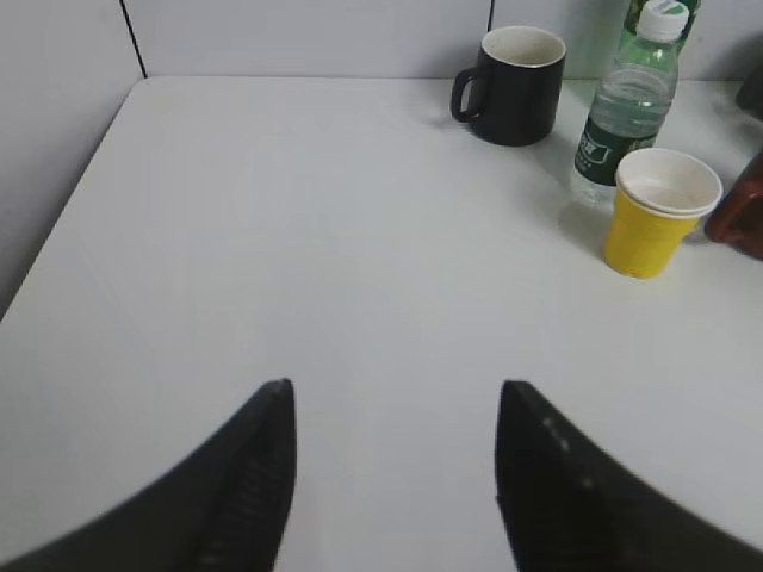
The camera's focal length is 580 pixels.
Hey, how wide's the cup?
65mm
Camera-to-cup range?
415mm
